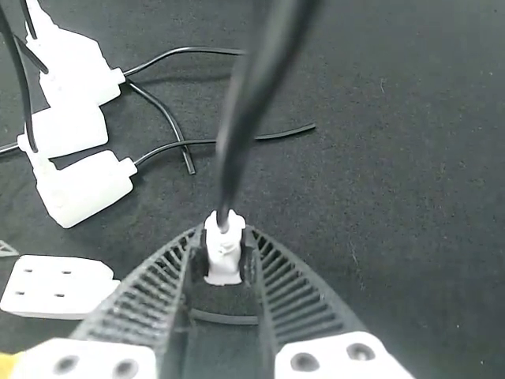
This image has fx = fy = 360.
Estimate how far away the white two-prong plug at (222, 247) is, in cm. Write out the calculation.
Physical span ≈ 1.1 cm
Edges: (207, 247), (240, 247)
Span in the image = 240 - 207 = 33 px
Distance = focal length · physical span / span in the image = 360 · 1.1 / 33 = 12.0 cm
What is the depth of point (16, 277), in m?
0.180
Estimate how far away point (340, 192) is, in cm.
23.3
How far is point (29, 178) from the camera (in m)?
0.240
